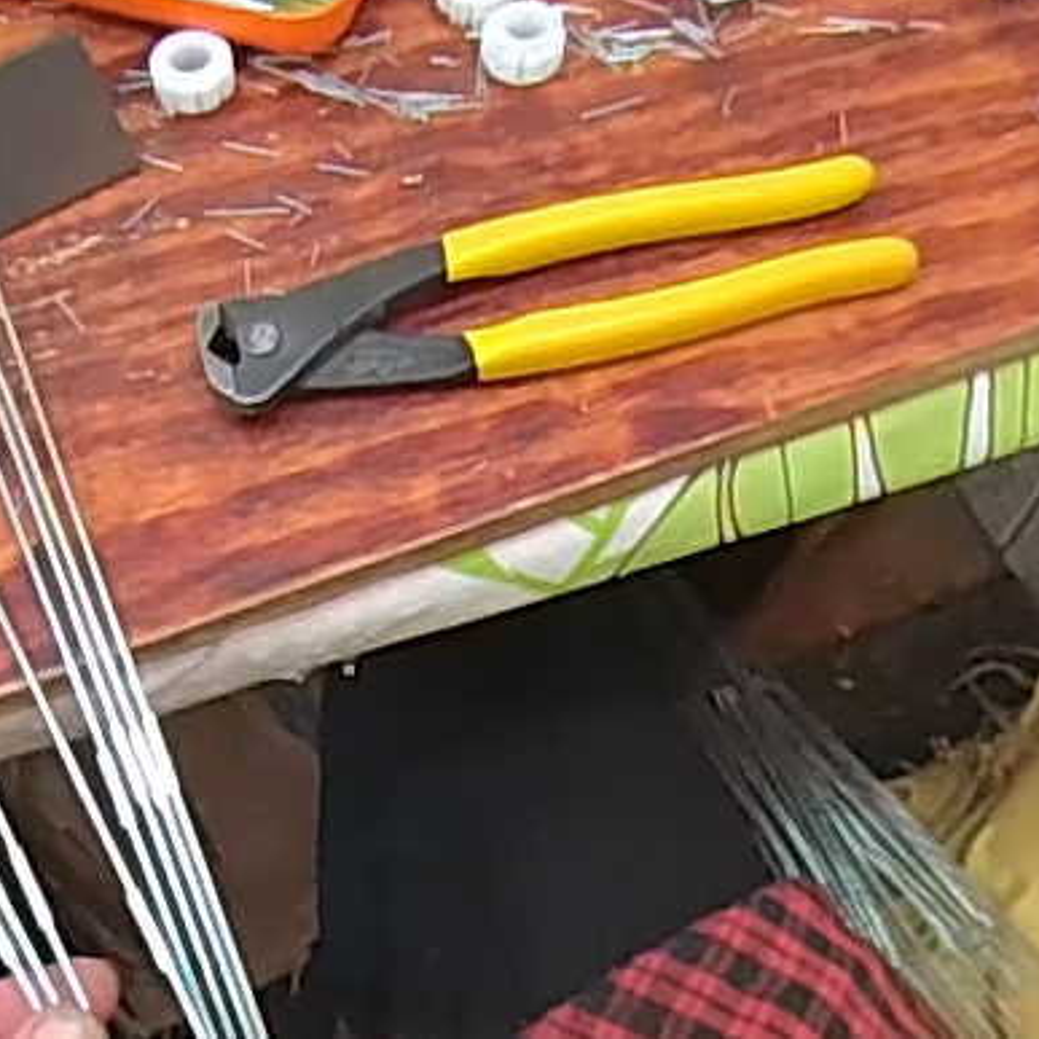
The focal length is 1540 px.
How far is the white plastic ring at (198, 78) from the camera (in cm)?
40.5
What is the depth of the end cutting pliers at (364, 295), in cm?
36.7
